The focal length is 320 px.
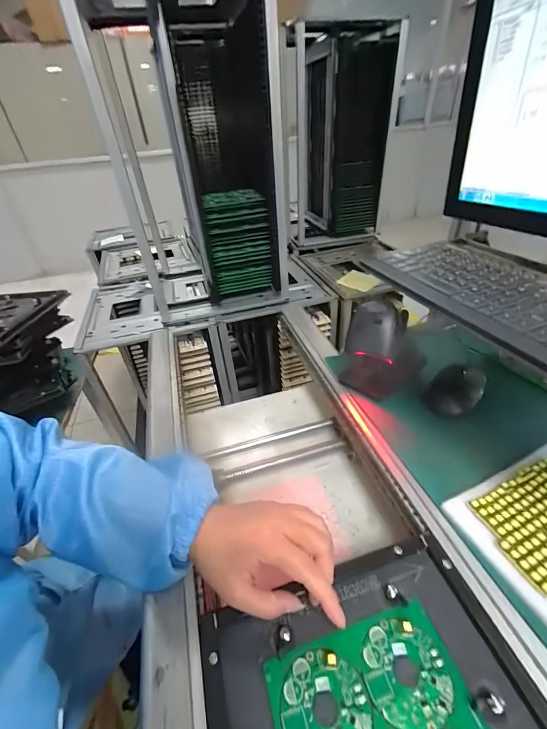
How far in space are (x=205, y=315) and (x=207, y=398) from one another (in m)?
0.23

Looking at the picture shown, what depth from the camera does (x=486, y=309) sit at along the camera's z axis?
32.2 cm

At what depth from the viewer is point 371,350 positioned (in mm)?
436

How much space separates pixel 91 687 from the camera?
0.32m

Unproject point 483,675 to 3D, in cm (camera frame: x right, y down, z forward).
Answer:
(16.3, 24.1, 24.8)

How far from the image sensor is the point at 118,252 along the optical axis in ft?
4.15

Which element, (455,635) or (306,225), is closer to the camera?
(455,635)

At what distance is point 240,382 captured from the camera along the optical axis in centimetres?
148.5

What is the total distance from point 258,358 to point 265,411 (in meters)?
0.91

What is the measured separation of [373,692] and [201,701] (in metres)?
0.13

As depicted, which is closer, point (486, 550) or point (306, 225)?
point (486, 550)

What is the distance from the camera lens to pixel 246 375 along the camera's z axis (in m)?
1.54

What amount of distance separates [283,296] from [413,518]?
0.59 meters

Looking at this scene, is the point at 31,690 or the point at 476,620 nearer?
the point at 31,690

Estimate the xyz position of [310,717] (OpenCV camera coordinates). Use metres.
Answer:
(0.027, 0.262, 0.237)

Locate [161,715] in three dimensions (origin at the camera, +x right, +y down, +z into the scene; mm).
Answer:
(-83, 258, 235)

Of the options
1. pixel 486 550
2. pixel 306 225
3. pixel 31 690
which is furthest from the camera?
pixel 306 225

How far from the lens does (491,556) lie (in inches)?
11.77

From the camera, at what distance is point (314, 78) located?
106.3cm

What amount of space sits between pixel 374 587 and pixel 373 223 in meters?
1.19

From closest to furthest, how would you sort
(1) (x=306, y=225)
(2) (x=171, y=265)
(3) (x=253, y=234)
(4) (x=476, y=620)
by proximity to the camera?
(4) (x=476, y=620), (3) (x=253, y=234), (2) (x=171, y=265), (1) (x=306, y=225)

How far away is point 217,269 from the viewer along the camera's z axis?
766 millimetres

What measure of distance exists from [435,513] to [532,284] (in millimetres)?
275
